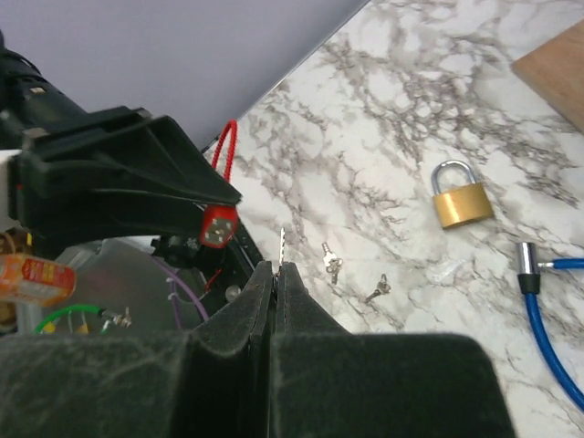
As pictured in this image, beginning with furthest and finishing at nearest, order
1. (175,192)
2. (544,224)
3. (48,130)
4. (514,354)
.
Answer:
(544,224), (514,354), (175,192), (48,130)

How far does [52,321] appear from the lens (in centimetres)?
78.8

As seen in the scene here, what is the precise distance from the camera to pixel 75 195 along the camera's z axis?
228mm

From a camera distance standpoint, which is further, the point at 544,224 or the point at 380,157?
the point at 380,157

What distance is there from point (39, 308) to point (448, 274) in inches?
35.28

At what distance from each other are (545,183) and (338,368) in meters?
0.542

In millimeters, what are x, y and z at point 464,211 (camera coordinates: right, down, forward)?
(228, -13, 479)

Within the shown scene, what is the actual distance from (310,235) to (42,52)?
1.697ft

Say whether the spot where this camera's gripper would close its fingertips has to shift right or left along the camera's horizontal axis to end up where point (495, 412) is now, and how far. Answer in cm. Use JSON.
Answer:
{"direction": "right", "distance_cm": 2.3}

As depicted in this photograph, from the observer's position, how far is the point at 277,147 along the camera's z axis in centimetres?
69.6

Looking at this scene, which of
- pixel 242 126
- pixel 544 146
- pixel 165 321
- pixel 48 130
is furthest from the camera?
pixel 242 126

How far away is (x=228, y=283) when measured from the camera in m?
0.625

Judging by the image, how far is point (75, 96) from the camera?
2.063 feet

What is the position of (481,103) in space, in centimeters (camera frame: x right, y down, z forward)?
(28.5, -17.9, 54.1)

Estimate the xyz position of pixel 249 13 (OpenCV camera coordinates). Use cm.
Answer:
(-8.6, -39.9, 68.2)

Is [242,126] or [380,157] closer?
[380,157]

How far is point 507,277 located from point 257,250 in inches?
14.97

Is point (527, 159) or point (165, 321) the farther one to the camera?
point (165, 321)

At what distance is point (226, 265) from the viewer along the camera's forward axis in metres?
0.639

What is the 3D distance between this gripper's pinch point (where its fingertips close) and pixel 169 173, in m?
0.126

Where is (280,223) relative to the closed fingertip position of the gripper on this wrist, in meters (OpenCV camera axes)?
(-0.018, -0.016, 0.478)

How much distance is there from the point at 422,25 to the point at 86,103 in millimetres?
630

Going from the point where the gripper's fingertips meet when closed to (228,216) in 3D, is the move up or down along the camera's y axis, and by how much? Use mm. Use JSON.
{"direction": "up", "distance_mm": 23}

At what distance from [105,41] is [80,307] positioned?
53.1 cm

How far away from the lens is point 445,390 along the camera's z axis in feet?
0.099

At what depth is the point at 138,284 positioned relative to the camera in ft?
2.381

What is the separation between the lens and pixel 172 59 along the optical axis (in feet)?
2.195
